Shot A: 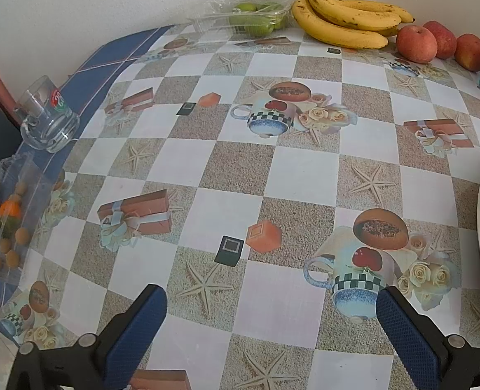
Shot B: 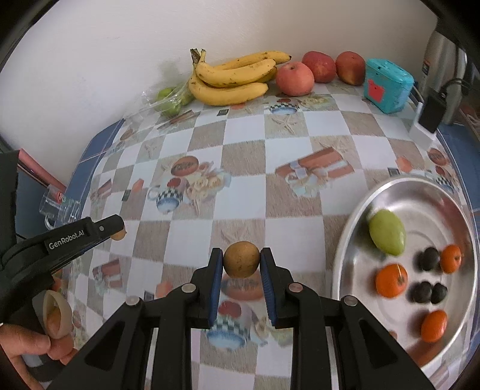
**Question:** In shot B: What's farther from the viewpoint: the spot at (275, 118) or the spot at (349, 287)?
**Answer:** spot at (275, 118)

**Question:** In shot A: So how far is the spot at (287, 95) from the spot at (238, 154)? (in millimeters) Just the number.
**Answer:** 104

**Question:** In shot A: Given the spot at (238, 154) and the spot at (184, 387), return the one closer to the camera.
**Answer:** spot at (184, 387)

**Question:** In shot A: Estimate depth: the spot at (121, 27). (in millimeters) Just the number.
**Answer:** 526

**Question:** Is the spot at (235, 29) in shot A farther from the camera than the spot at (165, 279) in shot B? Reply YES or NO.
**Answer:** YES

